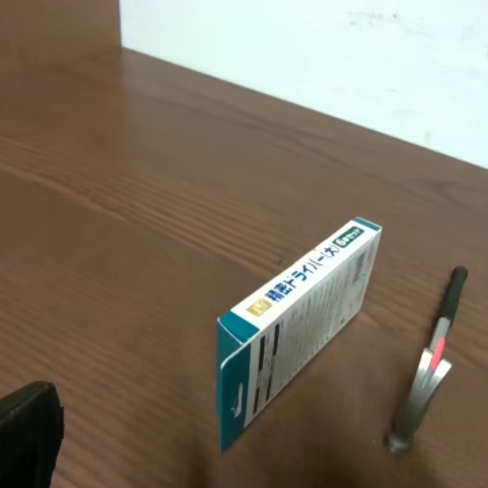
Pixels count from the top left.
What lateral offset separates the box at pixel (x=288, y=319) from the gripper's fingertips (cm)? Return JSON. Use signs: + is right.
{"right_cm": -1.1}
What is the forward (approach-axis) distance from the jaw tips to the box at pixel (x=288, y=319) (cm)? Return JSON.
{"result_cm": 11.7}
